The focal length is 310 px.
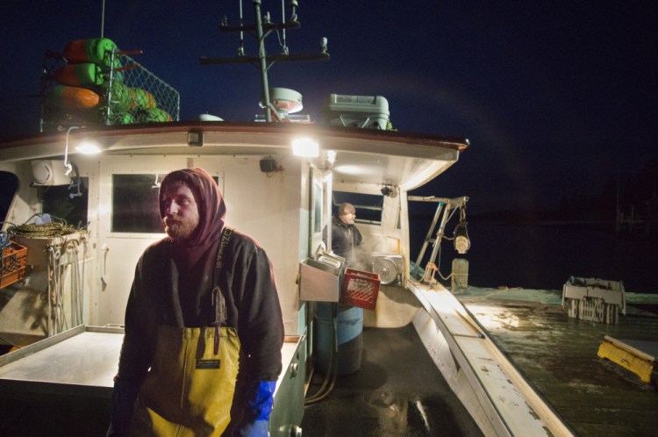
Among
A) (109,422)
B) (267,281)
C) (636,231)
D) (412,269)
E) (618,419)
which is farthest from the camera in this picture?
(636,231)

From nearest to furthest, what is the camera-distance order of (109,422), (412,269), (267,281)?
(267,281) < (109,422) < (412,269)

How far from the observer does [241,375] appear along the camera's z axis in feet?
6.57

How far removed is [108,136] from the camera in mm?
3682

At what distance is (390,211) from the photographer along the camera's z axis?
347 inches

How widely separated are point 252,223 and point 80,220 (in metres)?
3.19

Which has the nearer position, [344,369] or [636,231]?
[344,369]

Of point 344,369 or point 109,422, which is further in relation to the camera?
point 344,369

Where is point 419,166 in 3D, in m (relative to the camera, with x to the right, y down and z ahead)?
(1.37, -0.79, 4.69)

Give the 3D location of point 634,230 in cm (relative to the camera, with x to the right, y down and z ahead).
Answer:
(6964, 270, 7081)

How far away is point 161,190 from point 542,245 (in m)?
78.3

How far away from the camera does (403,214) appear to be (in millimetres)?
8266

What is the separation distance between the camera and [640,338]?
645 cm

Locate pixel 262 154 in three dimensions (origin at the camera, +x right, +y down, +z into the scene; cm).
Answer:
(-93, -89, 437)

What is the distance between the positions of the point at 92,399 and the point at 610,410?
5.99 metres

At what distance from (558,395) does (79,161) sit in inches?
304

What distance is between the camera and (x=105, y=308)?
466cm

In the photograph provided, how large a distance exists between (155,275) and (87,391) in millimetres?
1767

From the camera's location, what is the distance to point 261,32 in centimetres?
589

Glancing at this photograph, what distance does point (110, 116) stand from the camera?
590 centimetres

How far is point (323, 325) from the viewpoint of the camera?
5.34m

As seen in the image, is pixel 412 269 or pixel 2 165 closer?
pixel 2 165

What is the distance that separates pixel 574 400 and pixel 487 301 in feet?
17.0
